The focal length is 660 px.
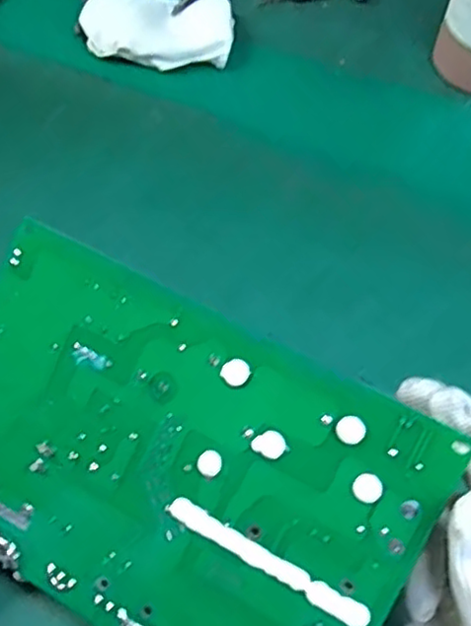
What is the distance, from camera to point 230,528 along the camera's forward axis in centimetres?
25.3

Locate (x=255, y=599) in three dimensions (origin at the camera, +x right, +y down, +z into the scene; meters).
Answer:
(0.008, 0.110, 0.251)

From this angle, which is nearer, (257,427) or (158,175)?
(257,427)

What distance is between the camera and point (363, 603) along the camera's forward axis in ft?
0.792

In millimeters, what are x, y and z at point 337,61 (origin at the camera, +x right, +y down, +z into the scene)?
(89, -222, 583)

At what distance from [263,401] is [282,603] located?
0.252 ft

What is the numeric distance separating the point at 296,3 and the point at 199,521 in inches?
20.66

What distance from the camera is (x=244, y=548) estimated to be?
25.1cm

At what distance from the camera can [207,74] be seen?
0.560 m

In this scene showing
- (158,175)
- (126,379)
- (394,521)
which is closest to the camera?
(394,521)

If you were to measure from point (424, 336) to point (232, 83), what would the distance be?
0.900ft

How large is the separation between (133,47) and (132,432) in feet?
1.294

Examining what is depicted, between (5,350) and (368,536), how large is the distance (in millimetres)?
166

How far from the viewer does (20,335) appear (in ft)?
0.909

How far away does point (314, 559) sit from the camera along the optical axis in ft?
0.807

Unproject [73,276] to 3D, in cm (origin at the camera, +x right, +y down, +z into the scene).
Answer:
(-6.7, -1.5, 27.1)

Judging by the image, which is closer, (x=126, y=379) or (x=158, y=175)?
(x=126, y=379)

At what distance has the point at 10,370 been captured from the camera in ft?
0.911

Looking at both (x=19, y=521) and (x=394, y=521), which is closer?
(x=394, y=521)

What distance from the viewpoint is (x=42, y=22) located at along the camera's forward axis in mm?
583

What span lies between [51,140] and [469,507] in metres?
0.424

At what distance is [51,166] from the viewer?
1.674 feet

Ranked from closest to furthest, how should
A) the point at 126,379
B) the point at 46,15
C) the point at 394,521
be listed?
the point at 394,521 → the point at 126,379 → the point at 46,15
